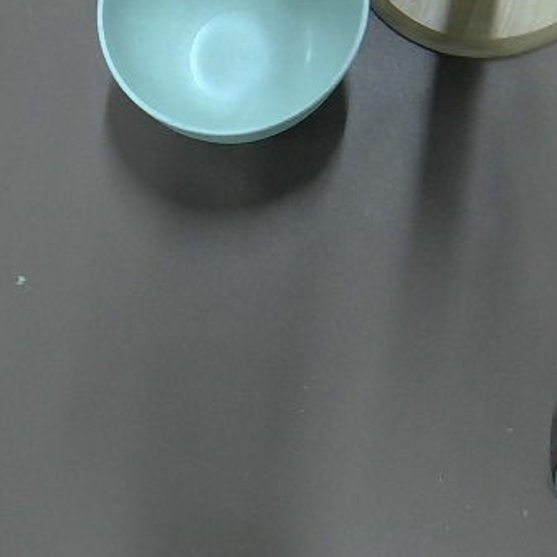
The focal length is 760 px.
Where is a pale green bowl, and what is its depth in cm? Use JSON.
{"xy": [228, 37], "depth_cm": 42.5}
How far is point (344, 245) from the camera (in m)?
0.411
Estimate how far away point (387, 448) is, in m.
0.396
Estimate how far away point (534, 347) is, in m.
0.392
